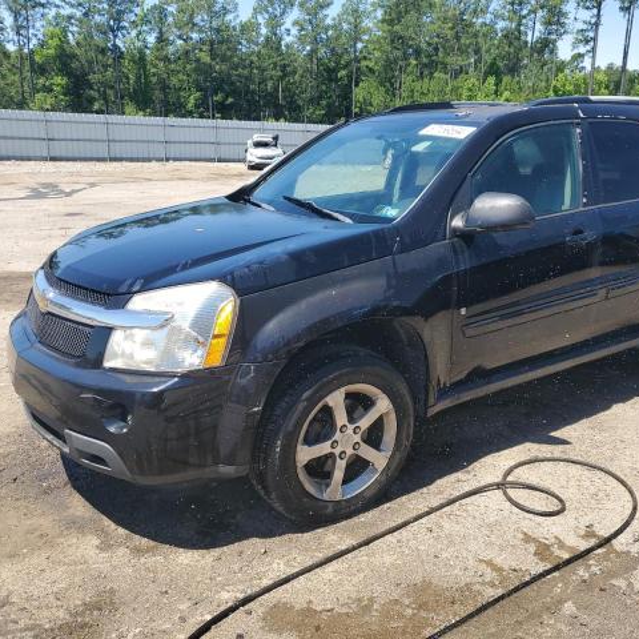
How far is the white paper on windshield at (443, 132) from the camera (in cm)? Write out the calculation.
Opposite edges: (420, 129), (471, 133)
Physical span ≈ 26.7 cm
Span in the image = sqrt((471 - 420)^2 + (133 - 129)^2) = 51 px
Focal length ≈ 740 px
Depth = focal length * physical span / span in the image = 740 * 26.7 / 51 = 387.4 cm
